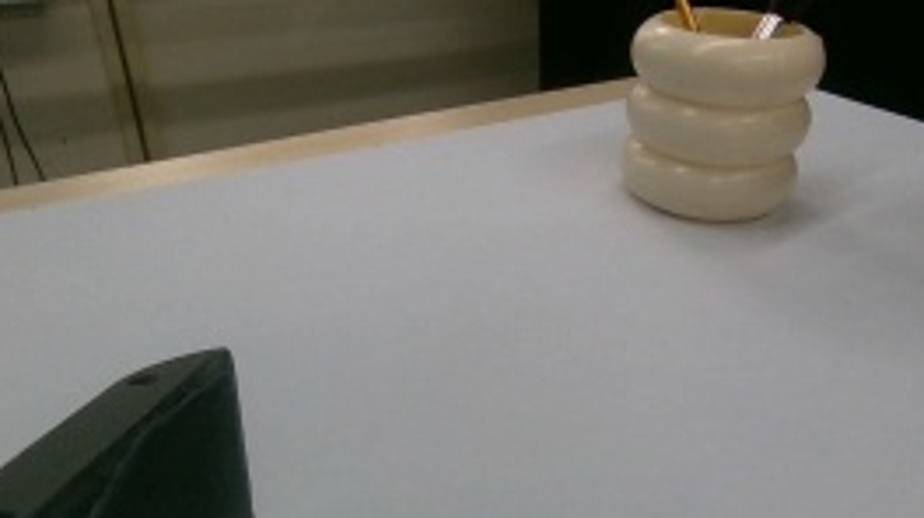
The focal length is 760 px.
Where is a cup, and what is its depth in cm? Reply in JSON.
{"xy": [715, 103], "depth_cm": 38.9}
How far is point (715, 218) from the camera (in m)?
0.421
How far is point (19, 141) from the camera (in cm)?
131.0
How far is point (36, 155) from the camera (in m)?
1.341
